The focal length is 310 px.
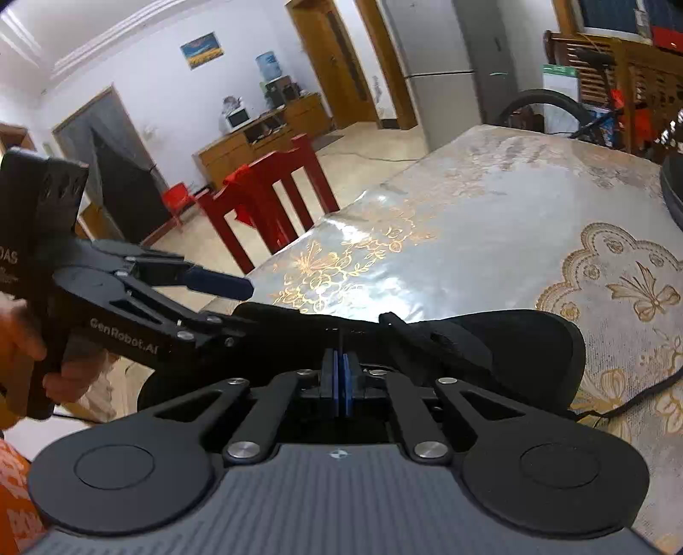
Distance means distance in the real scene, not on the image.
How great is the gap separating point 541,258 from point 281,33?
4.196 meters

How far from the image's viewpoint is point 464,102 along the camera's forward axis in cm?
163.3

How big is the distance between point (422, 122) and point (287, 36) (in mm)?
2459

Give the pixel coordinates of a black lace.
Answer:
[640, 395]

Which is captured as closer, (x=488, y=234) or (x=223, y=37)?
(x=488, y=234)

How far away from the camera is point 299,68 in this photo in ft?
10.819

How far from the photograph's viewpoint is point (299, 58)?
3.178 m

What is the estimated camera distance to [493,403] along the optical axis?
7.1 cm

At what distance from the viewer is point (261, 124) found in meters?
3.319

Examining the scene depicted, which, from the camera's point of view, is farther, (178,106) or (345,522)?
(178,106)

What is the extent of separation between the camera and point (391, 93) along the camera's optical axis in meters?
2.730

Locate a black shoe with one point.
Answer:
[524, 341]

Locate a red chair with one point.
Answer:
(265, 196)

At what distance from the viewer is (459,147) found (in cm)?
56.4

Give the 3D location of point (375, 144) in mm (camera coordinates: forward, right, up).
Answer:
(2916, 354, 1324)

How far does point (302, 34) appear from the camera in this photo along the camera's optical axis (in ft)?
9.388

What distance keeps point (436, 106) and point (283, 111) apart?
2.166 metres

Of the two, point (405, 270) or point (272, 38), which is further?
point (272, 38)

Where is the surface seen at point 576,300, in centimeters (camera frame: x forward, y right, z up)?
(23.9, 22.4, -2.0)

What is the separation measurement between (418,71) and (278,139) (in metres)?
2.150
